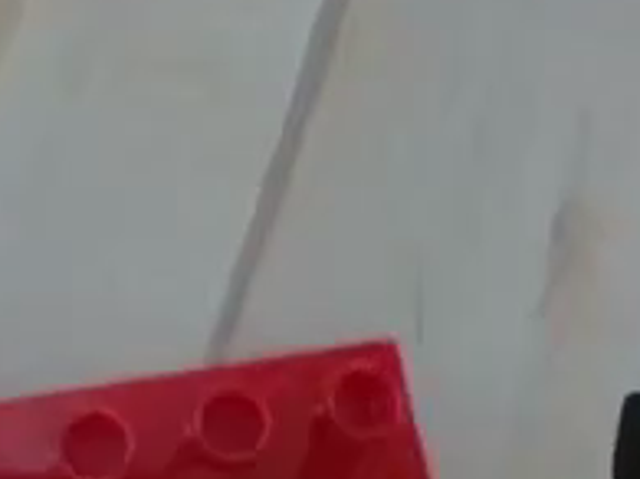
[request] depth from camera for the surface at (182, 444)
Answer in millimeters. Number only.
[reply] 121
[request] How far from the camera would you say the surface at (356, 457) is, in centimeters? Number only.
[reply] 12.6
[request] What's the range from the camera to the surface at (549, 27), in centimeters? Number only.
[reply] 17.7
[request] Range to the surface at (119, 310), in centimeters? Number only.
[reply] 14.4
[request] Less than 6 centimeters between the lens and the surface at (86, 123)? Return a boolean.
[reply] False
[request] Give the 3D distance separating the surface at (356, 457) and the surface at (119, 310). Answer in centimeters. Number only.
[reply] 3.9
